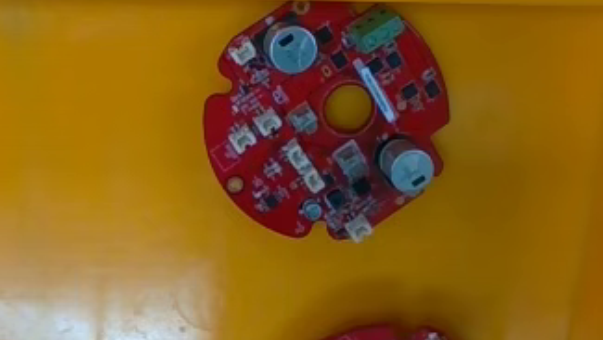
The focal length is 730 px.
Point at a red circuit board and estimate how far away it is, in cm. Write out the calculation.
Pixel: (253, 140)
Edges: (204, 113), (439, 127)
Span in the image = sqrt((439 - 204)**2 + (127 - 113)**2) = 235 px
True span ~ 8.8 cm
Distance = focal length * true span / span in the image = 730 * 8.8 / 235 = 27.3 cm
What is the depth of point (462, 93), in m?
0.276
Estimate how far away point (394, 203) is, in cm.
27.5
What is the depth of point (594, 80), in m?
0.275
